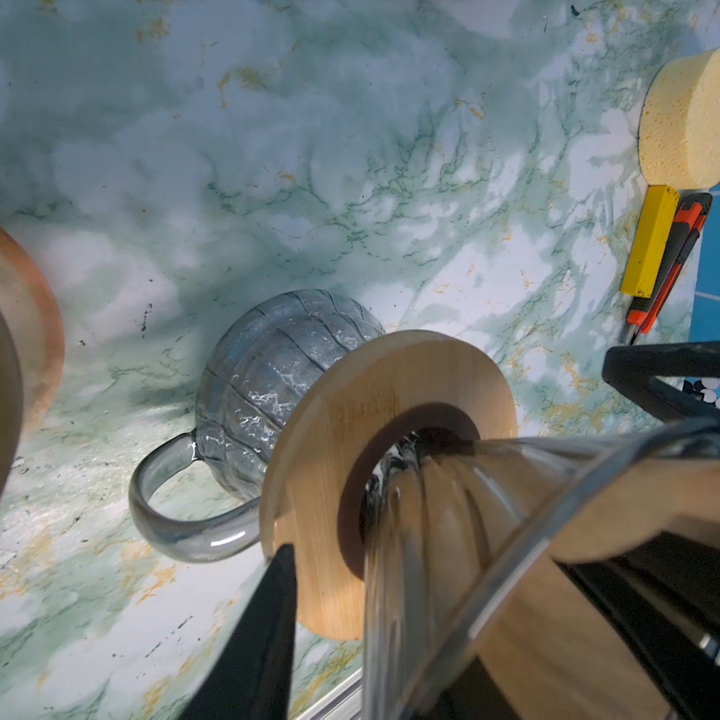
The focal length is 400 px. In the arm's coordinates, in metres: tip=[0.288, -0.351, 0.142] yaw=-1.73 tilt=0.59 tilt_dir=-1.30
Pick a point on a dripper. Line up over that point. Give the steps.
Dripper: pixel (393, 386)
Where the gripper would land: (301, 513)
Gap right in the picture: about 0.030 m
Gap up in the picture: about 0.030 m
Picture right, in the arm's axes = (cos(yaw), sin(yaw)) = (cos(-1.73), sin(-1.73)) = (-0.159, -0.987)
Picture up, in the arm's axes = (-sin(yaw), cos(yaw)) = (0.987, -0.159)
Move = gap right * picture right + gap up * picture up = 0.030 * (-0.159, -0.987) + 0.030 * (0.987, -0.159) = (0.025, -0.034) m
Goal = tip + move = (0.288, -0.351) + (0.025, -0.034) = (0.313, -0.385) m
Distance to move = sqrt(0.025^2 + (-0.034)^2) = 0.042 m
Lined up before the move (within 0.02 m)? 0.042 >= 0.02, so no
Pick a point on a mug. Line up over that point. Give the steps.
Mug: pixel (280, 368)
Where the gripper would land: (301, 513)
Gap right in the picture: about 0.019 m (measured parallel to the ground, though from here the point appears left of the landing spot)
Gap up in the picture: about 0.020 m
Picture right, in the arm's axes = (cos(yaw), sin(yaw)) = (cos(-1.73), sin(-1.73)) = (-0.159, -0.987)
Picture up, in the arm's axes = (-sin(yaw), cos(yaw)) = (0.987, -0.159)
Move = gap right * picture right + gap up * picture up = 0.019 * (-0.159, -0.987) + 0.020 * (0.987, -0.159) = (0.017, -0.022) m
Goal = tip + move = (0.288, -0.351) + (0.017, -0.022) = (0.305, -0.373) m
Distance to move = sqrt(0.017^2 + (-0.022)^2) = 0.028 m
Lined up before the move (within 0.02 m)? 0.028 >= 0.02, so no
